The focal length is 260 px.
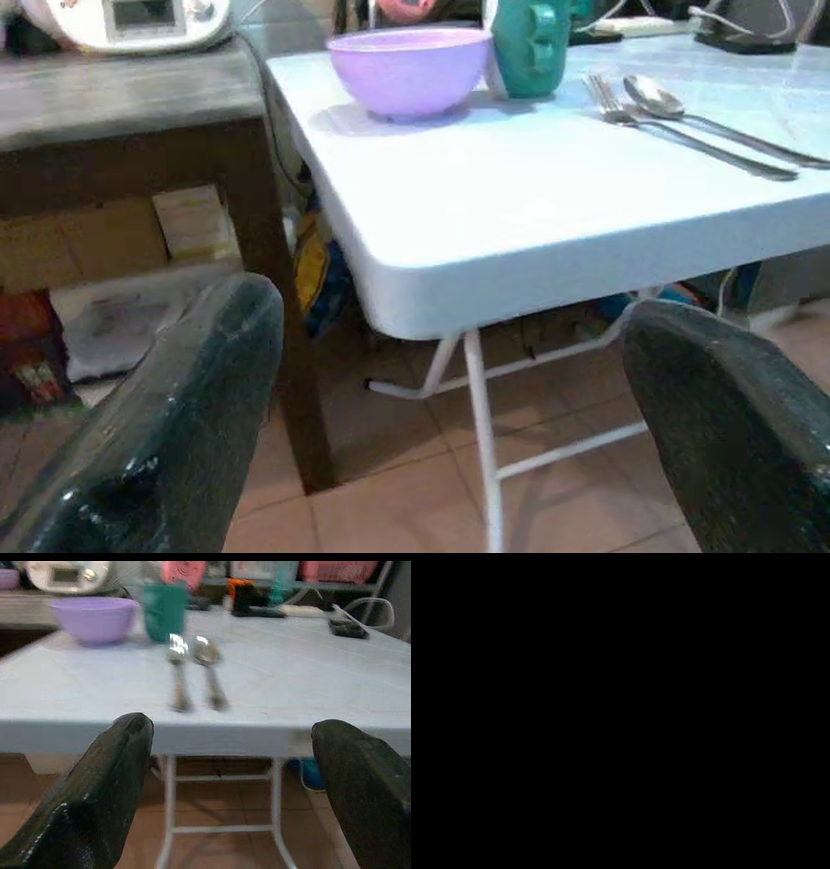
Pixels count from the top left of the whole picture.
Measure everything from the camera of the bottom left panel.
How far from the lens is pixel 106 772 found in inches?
2.48

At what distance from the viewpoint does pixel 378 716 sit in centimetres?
26.8

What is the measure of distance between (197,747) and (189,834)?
2.488 ft

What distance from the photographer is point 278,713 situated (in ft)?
0.880

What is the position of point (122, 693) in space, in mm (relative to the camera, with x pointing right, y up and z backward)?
(-92, 20, -293)

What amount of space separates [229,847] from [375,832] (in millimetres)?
913

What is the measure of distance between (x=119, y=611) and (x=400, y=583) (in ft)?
3.112

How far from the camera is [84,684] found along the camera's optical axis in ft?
1.014

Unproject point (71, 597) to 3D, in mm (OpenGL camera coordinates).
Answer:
(-454, 393, -890)

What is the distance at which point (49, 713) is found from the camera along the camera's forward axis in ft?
0.823

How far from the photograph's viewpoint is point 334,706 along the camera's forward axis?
0.285 metres

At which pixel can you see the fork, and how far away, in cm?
[176,676], 33.8 cm

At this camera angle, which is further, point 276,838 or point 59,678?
point 276,838

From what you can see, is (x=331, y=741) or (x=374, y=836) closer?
(x=374, y=836)

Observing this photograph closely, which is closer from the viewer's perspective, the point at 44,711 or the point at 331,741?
the point at 331,741

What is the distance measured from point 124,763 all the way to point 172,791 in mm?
737

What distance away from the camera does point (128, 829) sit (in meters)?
0.077

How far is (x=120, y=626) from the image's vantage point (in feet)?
1.364
